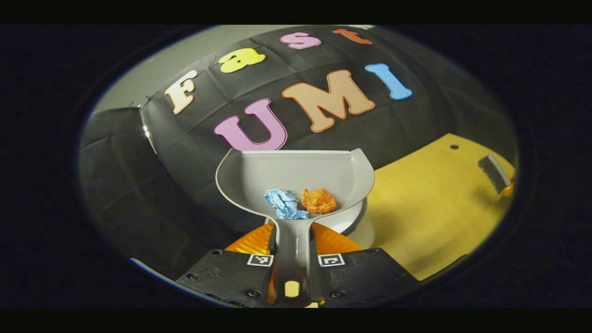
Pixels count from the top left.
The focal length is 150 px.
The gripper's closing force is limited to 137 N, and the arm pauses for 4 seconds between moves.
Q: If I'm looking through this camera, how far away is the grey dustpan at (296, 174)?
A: 187 mm.
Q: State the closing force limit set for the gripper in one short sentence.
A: The gripper's closing force is limited to 137 N.
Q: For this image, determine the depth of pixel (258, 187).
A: 176 mm.
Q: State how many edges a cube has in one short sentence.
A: A cube has 12 edges.
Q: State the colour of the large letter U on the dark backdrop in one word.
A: Pink
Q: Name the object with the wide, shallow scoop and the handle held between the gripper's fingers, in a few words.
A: A dustpan
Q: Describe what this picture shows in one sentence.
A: A gripper holds a grey dustpan with two crumpled pieces, one blue and one orange, in front of a dark backdrop with colourful letters on it.
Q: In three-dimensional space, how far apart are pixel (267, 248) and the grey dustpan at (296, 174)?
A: 117 mm.
